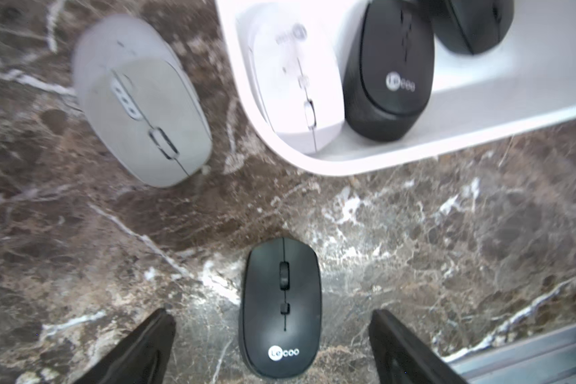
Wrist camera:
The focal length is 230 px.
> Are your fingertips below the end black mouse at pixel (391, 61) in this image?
Yes.
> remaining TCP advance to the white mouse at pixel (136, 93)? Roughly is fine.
7 cm.
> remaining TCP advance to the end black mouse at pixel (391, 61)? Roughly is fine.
11 cm.
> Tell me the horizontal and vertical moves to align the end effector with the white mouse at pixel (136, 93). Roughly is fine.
7 cm to the left; 8 cm up.
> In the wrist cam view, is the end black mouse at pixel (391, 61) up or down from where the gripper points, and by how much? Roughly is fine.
9 cm up.
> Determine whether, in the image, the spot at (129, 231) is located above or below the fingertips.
Above.
